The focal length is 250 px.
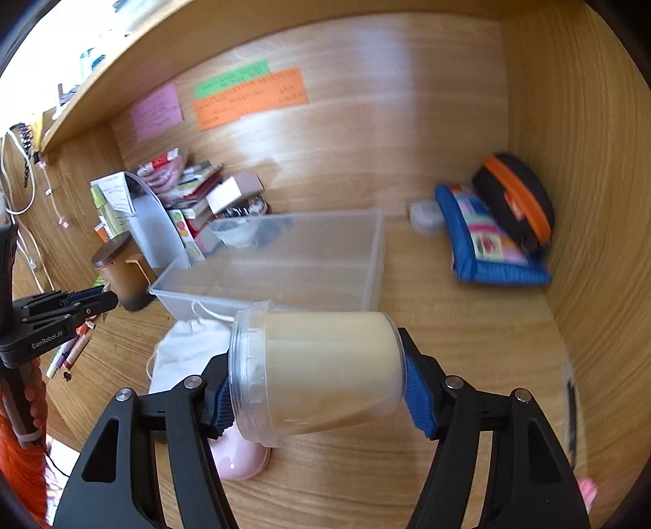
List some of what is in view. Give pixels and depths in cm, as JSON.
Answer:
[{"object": "blue pouch", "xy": [484, 244], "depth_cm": 23.2}, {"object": "bin", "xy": [284, 265], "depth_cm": 36.8}]

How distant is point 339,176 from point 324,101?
131 mm

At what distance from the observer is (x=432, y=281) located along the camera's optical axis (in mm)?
290

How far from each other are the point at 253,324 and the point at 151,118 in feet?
1.762

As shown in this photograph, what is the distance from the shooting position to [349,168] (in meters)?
0.385

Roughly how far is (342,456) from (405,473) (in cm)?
5.3

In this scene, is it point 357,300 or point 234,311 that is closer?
point 234,311

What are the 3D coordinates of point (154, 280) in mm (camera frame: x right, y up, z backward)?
(-265, -15, -333)

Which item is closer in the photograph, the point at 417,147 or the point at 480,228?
the point at 480,228

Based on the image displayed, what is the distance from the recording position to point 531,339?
0.191 meters

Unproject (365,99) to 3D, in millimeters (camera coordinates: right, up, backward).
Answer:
(64, 253, -306)

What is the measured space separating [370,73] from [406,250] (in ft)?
0.889

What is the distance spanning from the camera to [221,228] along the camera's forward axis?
37.1 cm

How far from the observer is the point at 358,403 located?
8.4 cm

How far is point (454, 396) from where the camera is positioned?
0.065 m

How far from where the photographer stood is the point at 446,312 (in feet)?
0.823

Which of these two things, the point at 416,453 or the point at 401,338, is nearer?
the point at 401,338

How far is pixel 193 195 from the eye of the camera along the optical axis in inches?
14.01
